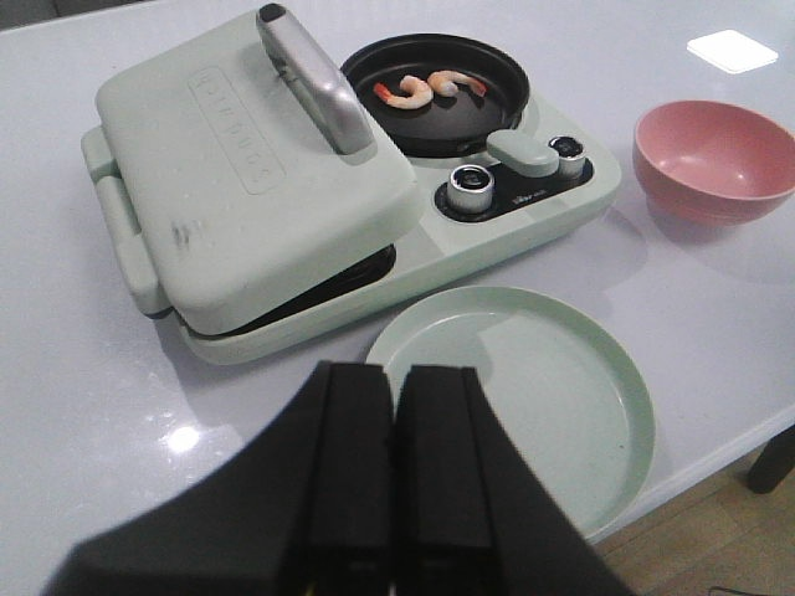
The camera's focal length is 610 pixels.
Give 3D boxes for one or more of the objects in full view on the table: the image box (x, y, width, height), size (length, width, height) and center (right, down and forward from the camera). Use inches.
1. white electric grill: [83, 5, 537, 359], [14.2, 9.4, 6.6], [-1.2, -4.6, 17.9] in

